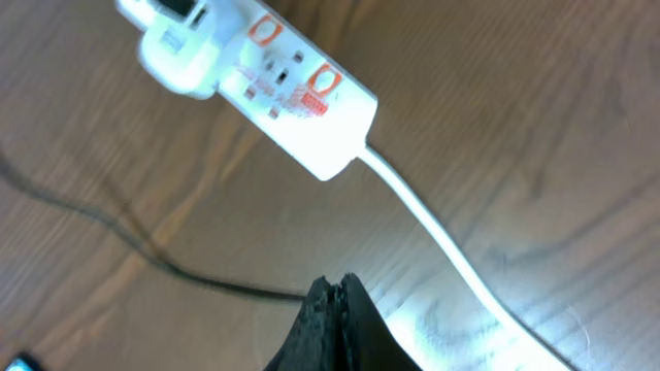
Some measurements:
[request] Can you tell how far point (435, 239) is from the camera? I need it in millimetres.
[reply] The depth is 237 millimetres.
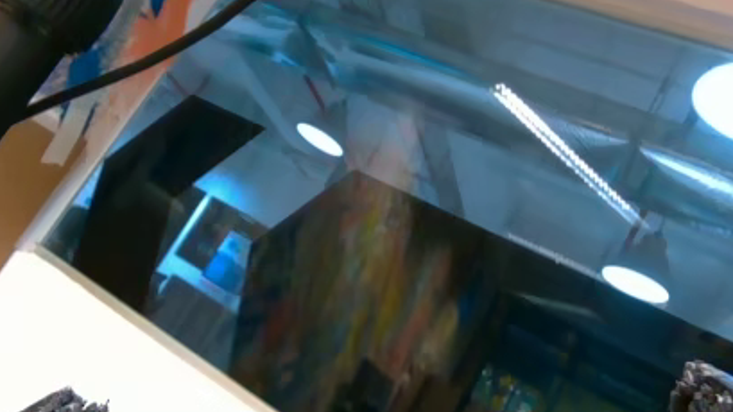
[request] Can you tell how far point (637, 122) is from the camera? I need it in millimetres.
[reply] The depth is 1160 millimetres.
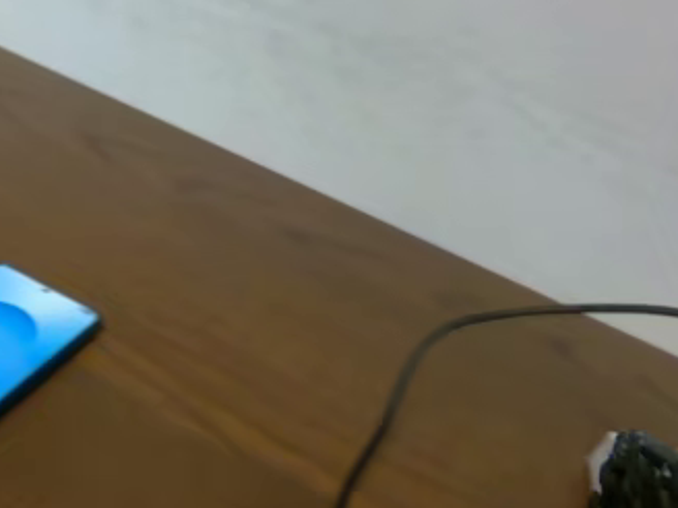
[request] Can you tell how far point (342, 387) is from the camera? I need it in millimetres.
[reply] The depth is 409 millimetres.
